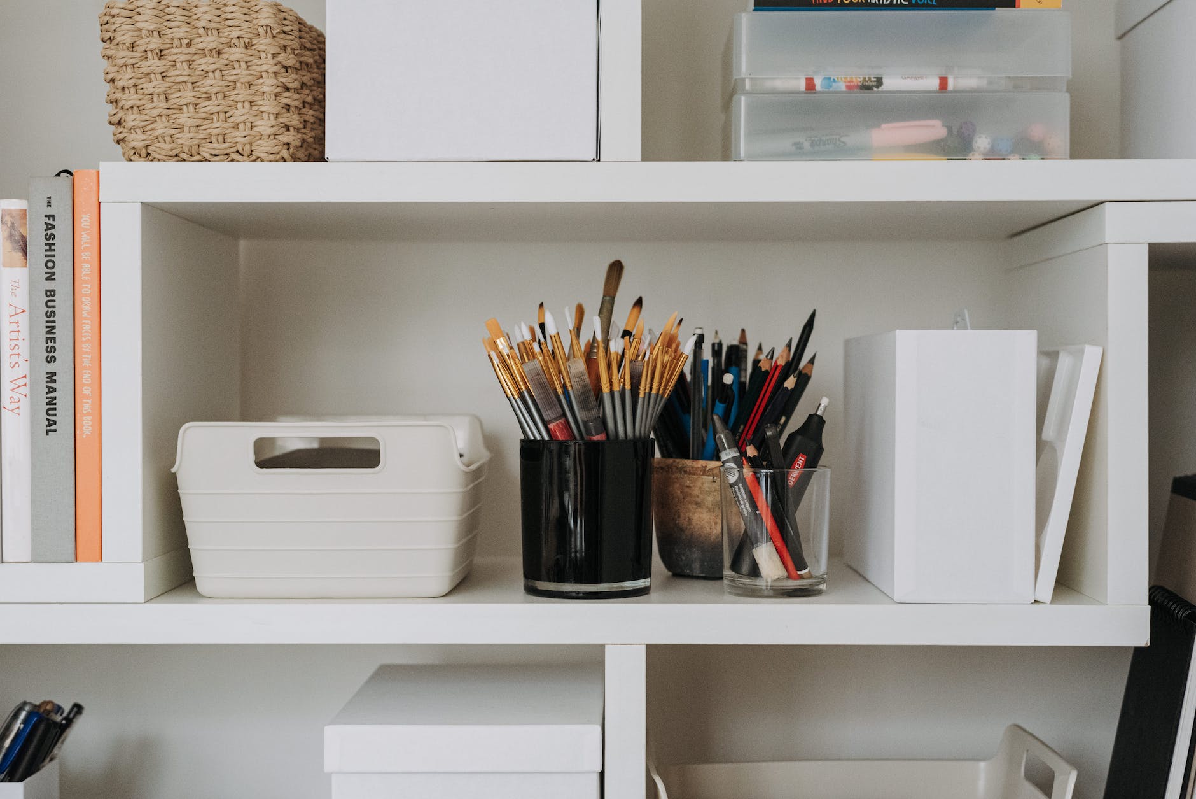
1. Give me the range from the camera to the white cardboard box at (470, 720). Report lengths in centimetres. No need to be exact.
85 cm.
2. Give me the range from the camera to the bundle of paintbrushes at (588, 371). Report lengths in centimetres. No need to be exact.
90 cm.
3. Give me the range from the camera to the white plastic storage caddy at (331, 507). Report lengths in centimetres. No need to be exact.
87 cm.
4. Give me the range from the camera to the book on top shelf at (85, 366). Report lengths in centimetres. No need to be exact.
86 cm.
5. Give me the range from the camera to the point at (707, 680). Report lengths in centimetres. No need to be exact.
108 cm.
